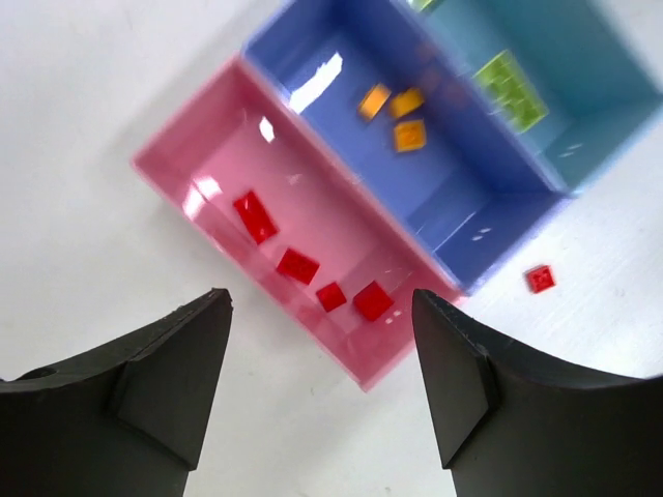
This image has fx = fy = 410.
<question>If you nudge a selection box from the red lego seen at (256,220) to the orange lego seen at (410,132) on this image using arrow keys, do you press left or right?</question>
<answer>Right.</answer>
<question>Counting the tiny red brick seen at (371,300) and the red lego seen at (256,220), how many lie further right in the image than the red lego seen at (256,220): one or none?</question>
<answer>One.</answer>
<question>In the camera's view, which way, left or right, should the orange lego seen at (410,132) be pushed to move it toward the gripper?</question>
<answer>Left.</answer>
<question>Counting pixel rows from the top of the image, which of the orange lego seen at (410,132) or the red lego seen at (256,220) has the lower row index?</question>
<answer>The orange lego.</answer>
